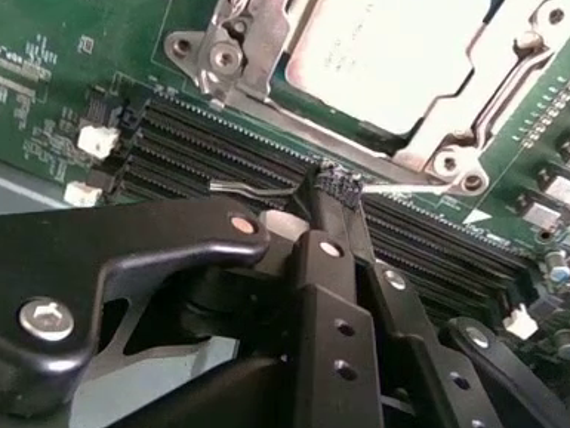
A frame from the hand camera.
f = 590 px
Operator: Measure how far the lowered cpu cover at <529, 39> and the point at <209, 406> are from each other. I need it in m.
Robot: 0.127
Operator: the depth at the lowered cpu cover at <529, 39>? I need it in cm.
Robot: 15.2
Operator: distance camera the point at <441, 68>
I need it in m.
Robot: 0.153
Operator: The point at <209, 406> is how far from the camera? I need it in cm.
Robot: 7.5
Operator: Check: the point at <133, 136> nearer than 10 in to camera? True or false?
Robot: true
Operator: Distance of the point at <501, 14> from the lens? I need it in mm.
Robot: 144
